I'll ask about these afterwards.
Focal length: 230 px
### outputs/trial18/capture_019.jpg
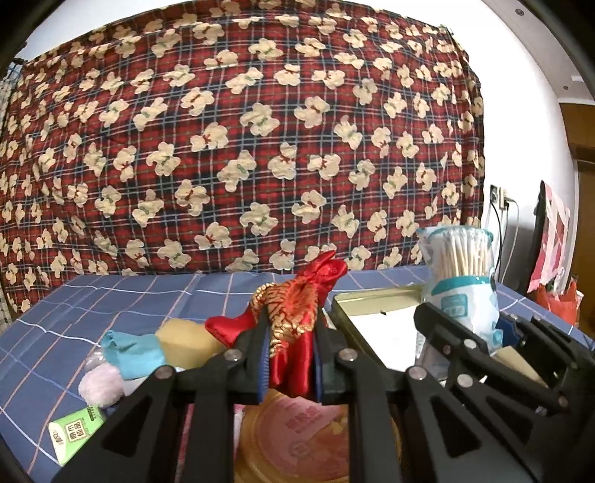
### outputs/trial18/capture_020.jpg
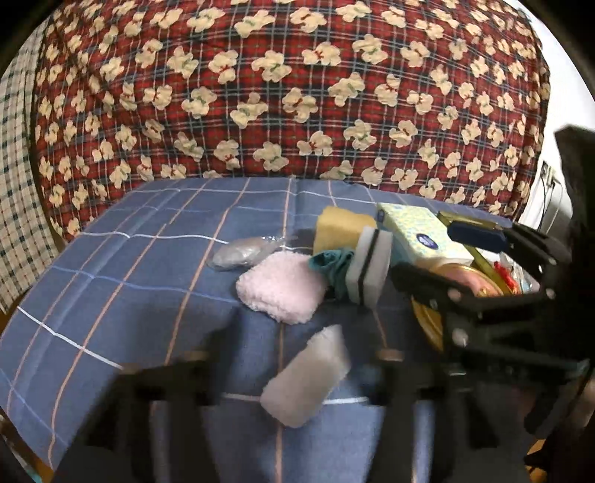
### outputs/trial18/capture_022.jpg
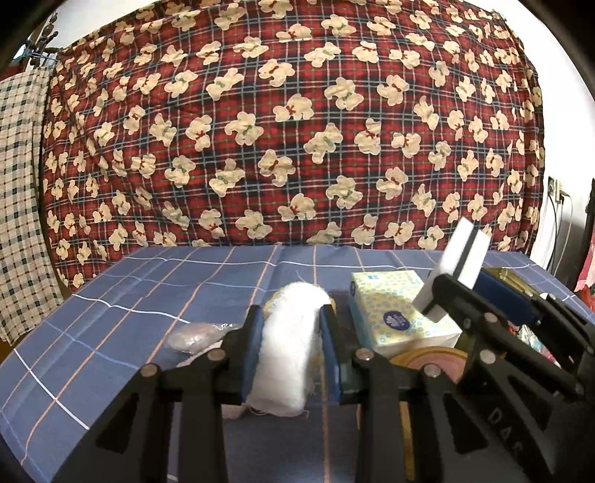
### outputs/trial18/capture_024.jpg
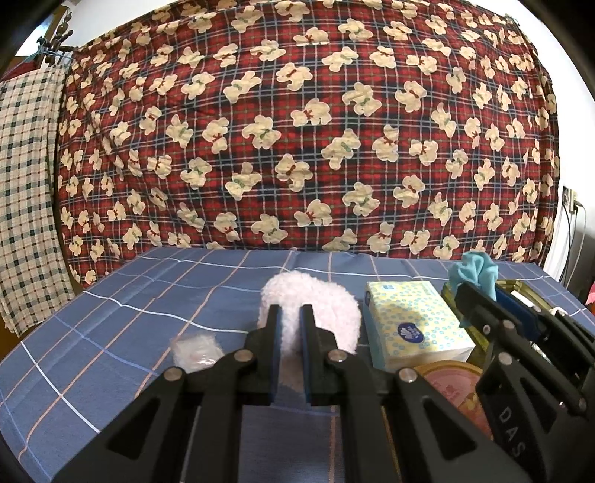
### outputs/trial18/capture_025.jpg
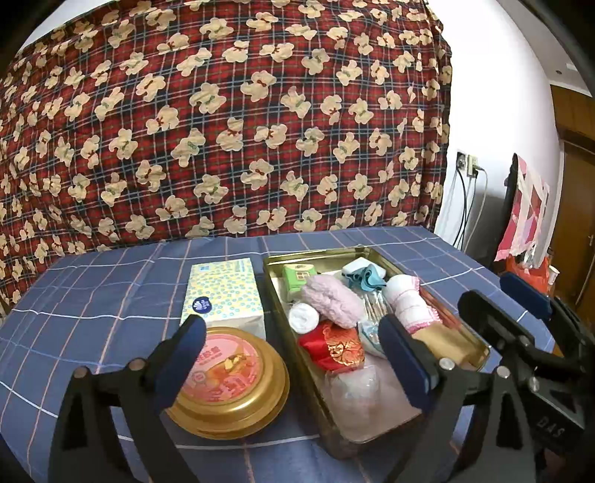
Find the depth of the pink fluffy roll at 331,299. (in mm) about 216 millimeters
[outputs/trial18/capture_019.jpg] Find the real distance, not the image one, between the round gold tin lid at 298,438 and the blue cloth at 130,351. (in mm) about 134 millimeters
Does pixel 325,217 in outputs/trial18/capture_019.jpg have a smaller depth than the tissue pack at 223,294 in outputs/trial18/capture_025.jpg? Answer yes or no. no
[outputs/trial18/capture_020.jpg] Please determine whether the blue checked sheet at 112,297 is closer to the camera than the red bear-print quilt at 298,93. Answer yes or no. yes
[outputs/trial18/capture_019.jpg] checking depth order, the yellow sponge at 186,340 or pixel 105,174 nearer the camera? the yellow sponge at 186,340
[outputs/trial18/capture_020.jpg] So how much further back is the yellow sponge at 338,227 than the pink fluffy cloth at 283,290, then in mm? about 50 millimeters
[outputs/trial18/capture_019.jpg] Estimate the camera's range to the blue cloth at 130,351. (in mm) about 130 millimeters
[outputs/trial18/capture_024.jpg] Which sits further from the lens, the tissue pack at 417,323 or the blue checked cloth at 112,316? the blue checked cloth
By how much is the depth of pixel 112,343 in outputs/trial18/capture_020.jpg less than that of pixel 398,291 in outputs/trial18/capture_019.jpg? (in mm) 188 millimeters
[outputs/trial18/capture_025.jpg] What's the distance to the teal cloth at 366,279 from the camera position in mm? about 277 millimeters
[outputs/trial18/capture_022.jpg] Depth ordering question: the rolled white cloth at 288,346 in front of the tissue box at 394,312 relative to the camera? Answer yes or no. yes
